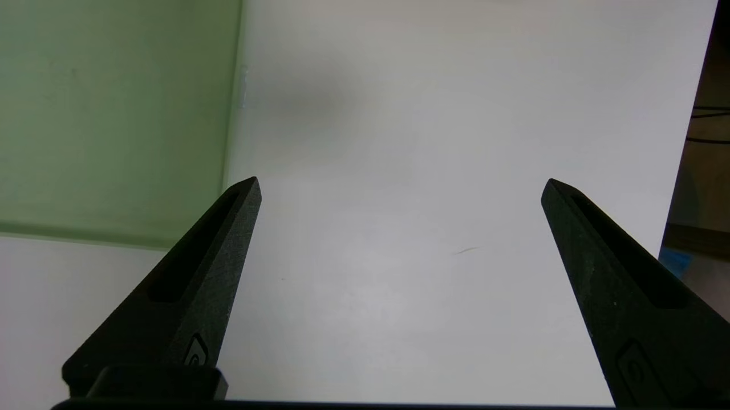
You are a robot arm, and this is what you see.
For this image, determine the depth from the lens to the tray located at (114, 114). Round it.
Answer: 26 cm
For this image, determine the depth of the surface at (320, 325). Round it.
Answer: 30 cm
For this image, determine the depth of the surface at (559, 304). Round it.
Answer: 34 cm
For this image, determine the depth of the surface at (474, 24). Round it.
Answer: 30 cm
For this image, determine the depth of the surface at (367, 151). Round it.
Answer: 29 cm
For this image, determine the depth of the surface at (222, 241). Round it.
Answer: 9 cm
